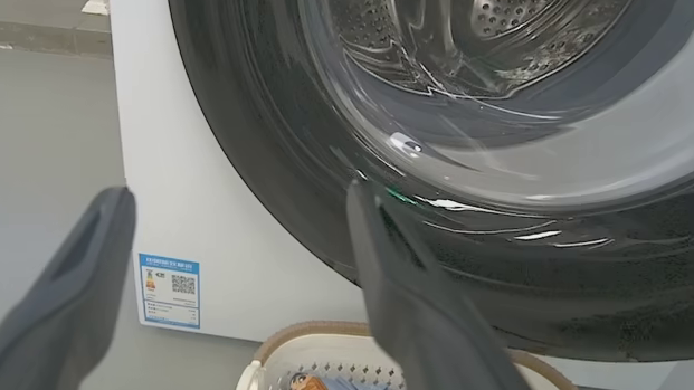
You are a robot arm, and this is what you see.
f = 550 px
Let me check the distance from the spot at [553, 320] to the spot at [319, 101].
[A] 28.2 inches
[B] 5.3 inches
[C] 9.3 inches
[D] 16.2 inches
C
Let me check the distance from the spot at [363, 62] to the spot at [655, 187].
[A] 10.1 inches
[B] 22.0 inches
A
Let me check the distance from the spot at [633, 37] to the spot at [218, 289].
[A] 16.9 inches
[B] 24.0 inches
A
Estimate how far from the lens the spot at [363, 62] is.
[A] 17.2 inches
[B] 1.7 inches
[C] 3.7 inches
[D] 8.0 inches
A
